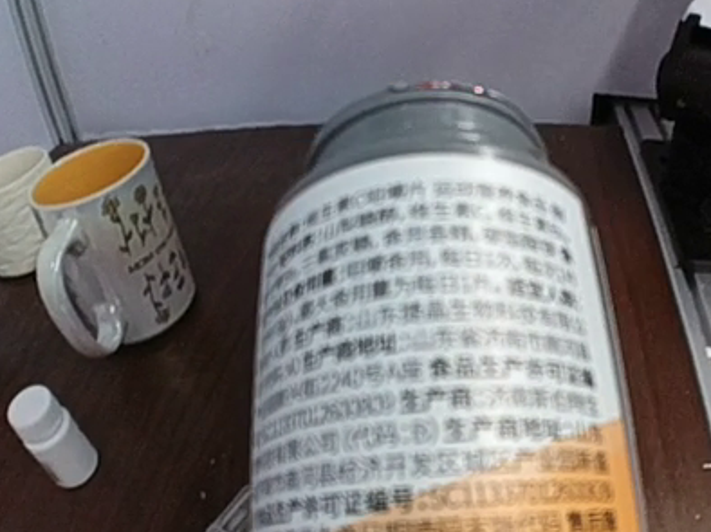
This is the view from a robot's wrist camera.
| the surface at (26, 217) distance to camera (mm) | 483 |
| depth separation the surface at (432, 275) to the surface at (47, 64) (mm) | 688 |
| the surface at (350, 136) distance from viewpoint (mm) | 79 |
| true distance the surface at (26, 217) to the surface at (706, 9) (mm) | 568 |
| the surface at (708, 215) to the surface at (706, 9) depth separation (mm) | 54 |
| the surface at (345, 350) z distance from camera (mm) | 61 |
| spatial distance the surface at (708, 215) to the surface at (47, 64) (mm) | 816 |
